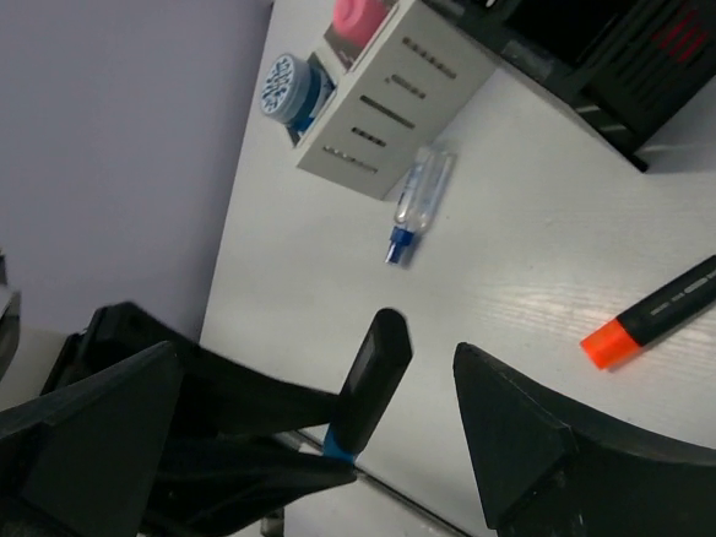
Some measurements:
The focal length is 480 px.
How deep is the orange highlighter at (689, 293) relative to the fingertips, in the gripper's pointing direction, in cm? A rough figure will do. Just the number.
12
Tell me whether the orange highlighter is left or right of the end effector.
right
